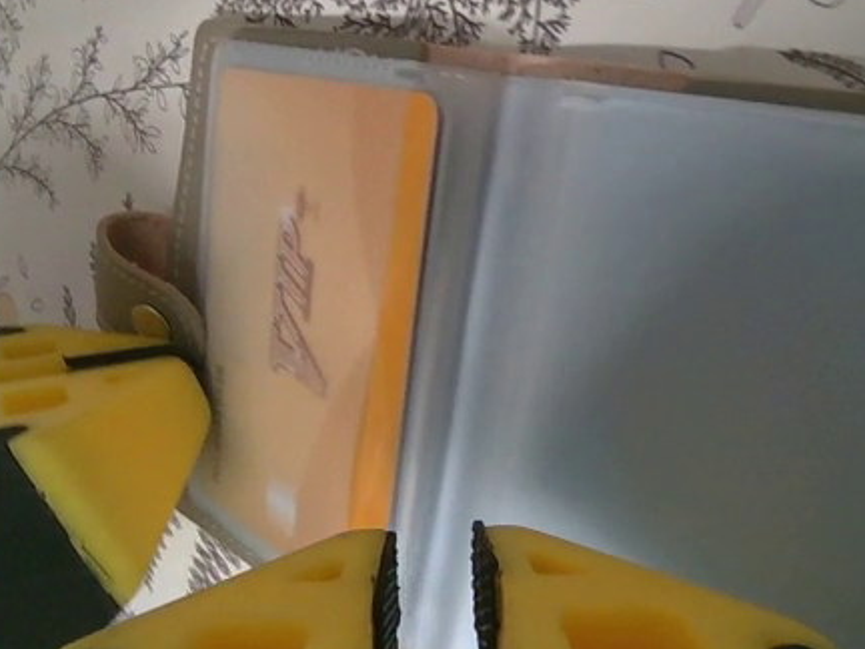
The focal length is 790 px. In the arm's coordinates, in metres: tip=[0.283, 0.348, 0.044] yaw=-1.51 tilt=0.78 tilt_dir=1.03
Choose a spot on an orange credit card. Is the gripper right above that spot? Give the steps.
Orange credit card: at (321, 165)
Going straight down, the gripper lands at: (533, 512)
Error right in the picture ≈ -0.036 m
Error up in the picture ≈ 0.051 m
Picture right, in the arm's axes = (cos(yaw), sin(yaw)) = (cos(-1.51), sin(-1.51)) = (0.061, -0.998)
Picture up, in the arm's axes = (-sin(yaw), cos(yaw)) = (0.998, 0.061)
Move = error right * picture right + error up * picture up = -0.036 * (0.061, -0.998) + 0.051 * (0.998, 0.061) = (0.049, 0.039) m
New position = tip + move = (0.283, 0.348) + (0.049, 0.039) = (0.332, 0.387) m
Distance to move = sqrt(0.049^2 + 0.039^2) = 0.063 m
Lined up (within 0.02 m)? 0.063 >= 0.02, so no
